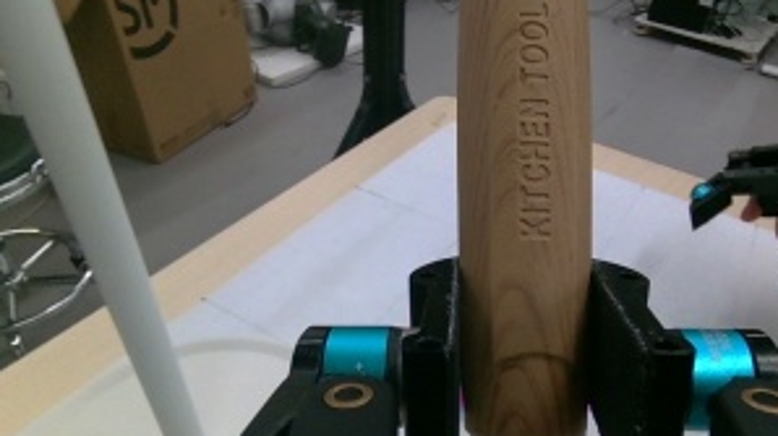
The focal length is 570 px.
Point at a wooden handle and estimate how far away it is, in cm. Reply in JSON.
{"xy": [526, 139], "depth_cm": 9.4}
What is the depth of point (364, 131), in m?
1.495
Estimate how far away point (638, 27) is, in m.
3.180
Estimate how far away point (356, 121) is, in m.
1.485
